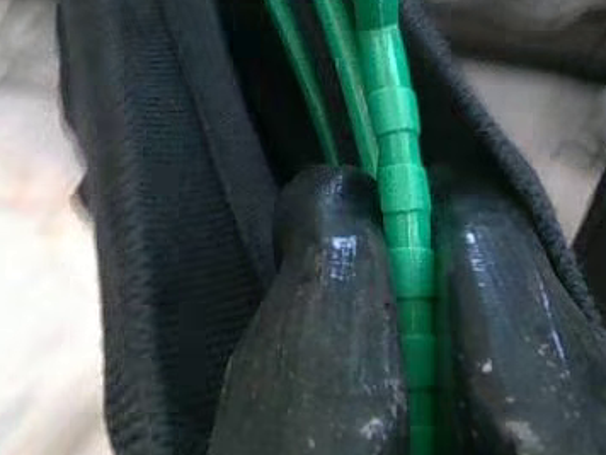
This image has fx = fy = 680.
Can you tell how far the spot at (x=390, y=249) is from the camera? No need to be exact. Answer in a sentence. The image puts the spot at (x=390, y=249) at a depth of 7 cm.
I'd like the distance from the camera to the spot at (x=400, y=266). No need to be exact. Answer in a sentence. The camera is separated from the spot at (x=400, y=266) by 7 cm.
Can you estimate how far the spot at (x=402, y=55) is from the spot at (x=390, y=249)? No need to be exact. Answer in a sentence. Going straight from the spot at (x=390, y=249) to the spot at (x=402, y=55) covers 2 cm.
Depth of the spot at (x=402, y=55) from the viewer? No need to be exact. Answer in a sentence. The image puts the spot at (x=402, y=55) at a depth of 8 cm.
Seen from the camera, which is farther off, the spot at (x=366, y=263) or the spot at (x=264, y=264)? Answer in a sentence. Checking the spot at (x=366, y=263) against the spot at (x=264, y=264), the farther from the camera turns out to be the spot at (x=264, y=264).
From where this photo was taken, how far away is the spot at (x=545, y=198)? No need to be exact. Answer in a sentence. Relative to the camera, the spot at (x=545, y=198) sits at a depth of 8 cm.
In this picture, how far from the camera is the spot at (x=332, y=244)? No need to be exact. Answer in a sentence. The distance between the lens and the spot at (x=332, y=244) is 7 cm.
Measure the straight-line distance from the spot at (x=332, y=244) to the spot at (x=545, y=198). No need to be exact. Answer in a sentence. The straight-line distance between the spot at (x=332, y=244) and the spot at (x=545, y=198) is 3 cm.
